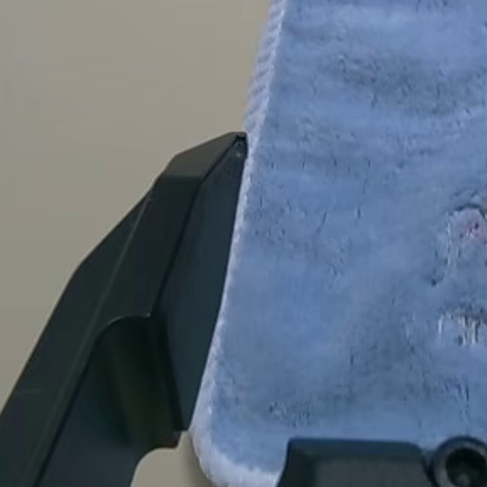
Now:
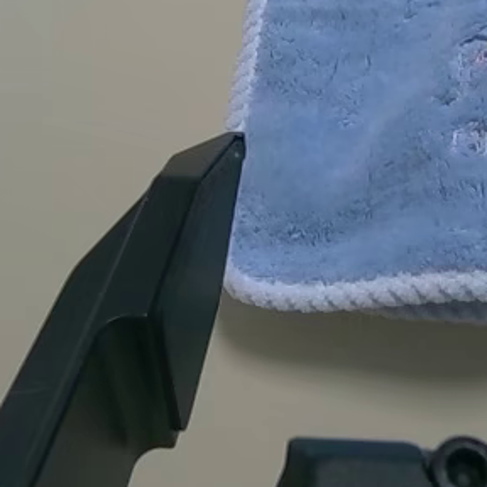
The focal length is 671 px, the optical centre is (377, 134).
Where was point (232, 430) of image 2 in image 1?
out of view
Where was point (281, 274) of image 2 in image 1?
[260, 460]
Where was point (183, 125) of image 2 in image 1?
hidden
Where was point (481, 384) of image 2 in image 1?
out of view
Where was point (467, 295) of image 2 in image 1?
out of view
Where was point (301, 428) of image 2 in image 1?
out of view
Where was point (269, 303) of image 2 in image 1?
out of view
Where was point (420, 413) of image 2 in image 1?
out of view
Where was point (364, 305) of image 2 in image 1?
out of view
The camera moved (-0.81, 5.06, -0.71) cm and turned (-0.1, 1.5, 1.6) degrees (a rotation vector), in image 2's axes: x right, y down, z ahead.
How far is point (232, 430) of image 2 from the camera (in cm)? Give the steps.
In image 1: out of view, so can't triangulate
Depth ~ 19.1 cm
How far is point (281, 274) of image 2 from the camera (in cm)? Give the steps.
In image 1: (260, 460)
Lens distortion: small
Without the rotation = (260, 460) rotated by (0.1, -1.5, -1.6) degrees = (251, 463)
Disparity in y = 463 - 274 = 189 px
Pixels from centre = 463 - 134 = 329 px
Depth = (focal length * move down - pixels from centre * move ahead) / disparity = (671 * 5.06 - 329 * (-0.71)) / 189 = (3395.26 - (-233.59)) / 189 = 3628.85 / 189 = 19.2 cm
